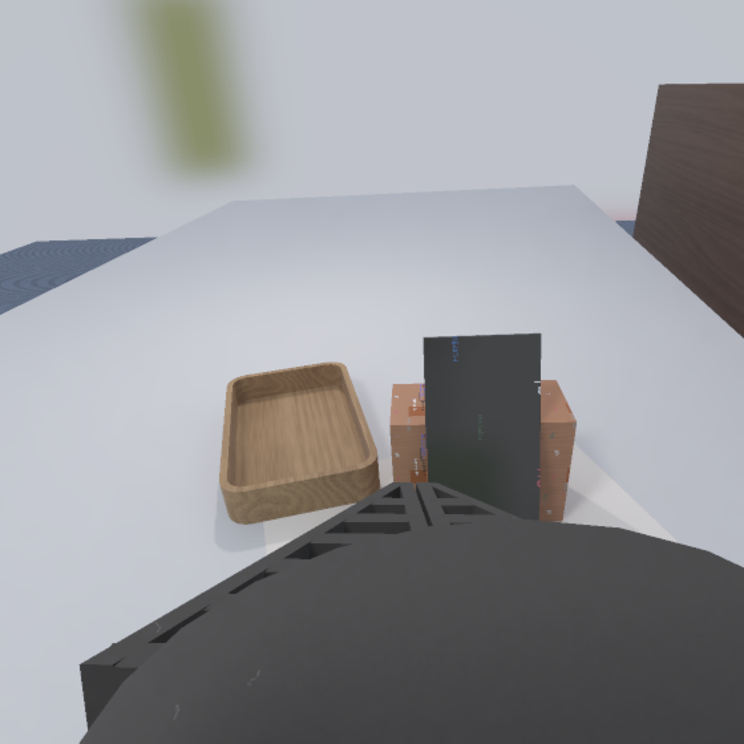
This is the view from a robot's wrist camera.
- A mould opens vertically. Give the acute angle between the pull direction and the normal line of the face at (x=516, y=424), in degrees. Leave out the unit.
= 71
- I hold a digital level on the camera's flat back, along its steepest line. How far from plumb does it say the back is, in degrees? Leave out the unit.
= 28
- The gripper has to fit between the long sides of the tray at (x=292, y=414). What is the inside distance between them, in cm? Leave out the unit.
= 11.3
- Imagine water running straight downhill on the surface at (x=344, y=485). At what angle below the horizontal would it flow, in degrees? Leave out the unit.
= 90
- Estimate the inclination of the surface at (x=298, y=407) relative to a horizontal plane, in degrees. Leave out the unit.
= 0
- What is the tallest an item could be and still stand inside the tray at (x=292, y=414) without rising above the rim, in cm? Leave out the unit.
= 2.7
